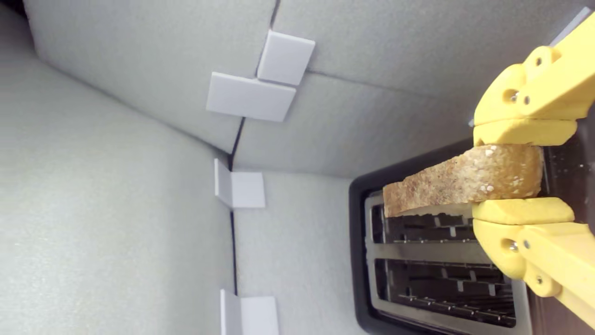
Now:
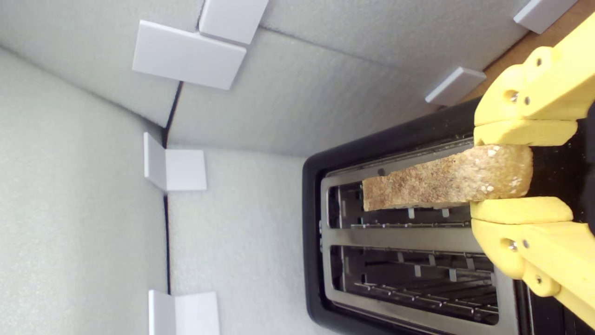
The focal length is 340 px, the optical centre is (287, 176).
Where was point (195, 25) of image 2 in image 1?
[254, 73]
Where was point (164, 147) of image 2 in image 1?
[230, 170]
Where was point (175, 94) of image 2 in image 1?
[239, 127]
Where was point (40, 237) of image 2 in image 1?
[141, 243]
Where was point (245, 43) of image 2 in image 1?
[295, 85]
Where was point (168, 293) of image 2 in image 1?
[235, 294]
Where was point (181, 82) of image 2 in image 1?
[244, 117]
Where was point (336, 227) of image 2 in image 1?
[380, 242]
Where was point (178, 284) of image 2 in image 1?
[243, 288]
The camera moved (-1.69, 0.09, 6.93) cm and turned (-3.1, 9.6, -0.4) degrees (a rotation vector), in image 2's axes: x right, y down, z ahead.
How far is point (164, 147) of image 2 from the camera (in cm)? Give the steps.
Match in image 1: (230, 170)
Lens distortion: small
Corrected for the turn = (230, 170) rotated by (3.1, -9.6, 0.4) degrees = (169, 150)
Disparity in x = 169 − 164 = 5 px, too small to triangulate
Depth by eye ≈ 57.9 cm
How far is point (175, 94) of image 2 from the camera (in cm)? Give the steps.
Match in image 1: (239, 127)
Lens distortion: small
Corrected for the turn = (239, 127) rotated by (3.1, -9.6, 0.4) degrees = (179, 105)
Disparity in y = 105 − 94 = 11 px
Pixels from centre = 105 − 176 = -71 px
Depth = (focal length × move down − pixels from centre × move ahead) ÷ disparity = (340 × 0.09 − (-71) × 6.93) ÷ 11 = (30.6 − (-492.03)) ÷ 11 = 522.63 ÷ 11 = 47.5 cm
